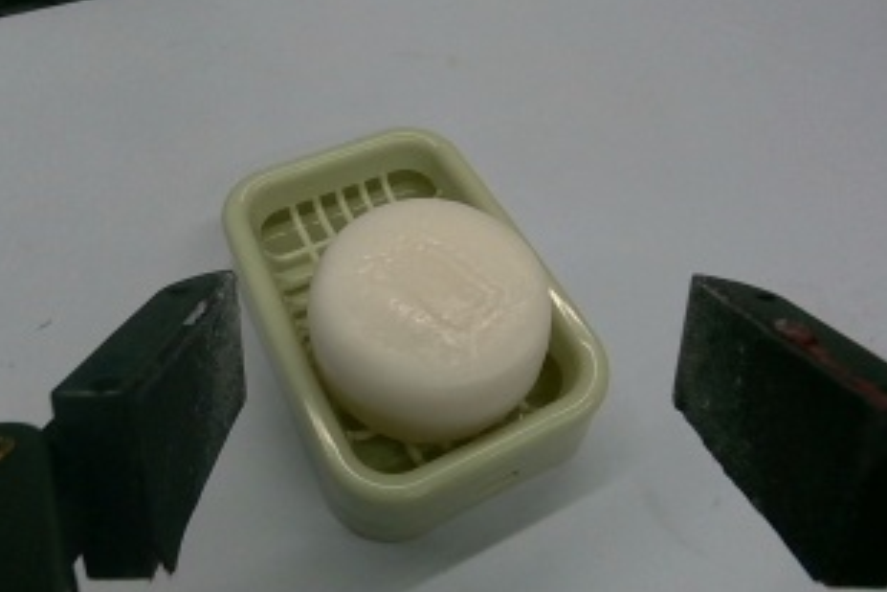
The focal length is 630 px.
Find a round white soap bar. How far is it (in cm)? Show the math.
Position in the image: (432, 297)
Edges: (429, 199), (429, 441)
Size in pixels = 441 - 199 = 242 px
Actual size ≈ 6.6 cm
Depth = focal length · actual size / size in pixels = 630 · 6.6 / 242 = 17.2 cm
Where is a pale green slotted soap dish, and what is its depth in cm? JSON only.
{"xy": [397, 484], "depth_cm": 15.3}
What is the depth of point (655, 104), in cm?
28.3
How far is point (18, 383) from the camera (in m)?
0.20
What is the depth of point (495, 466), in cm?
16.3
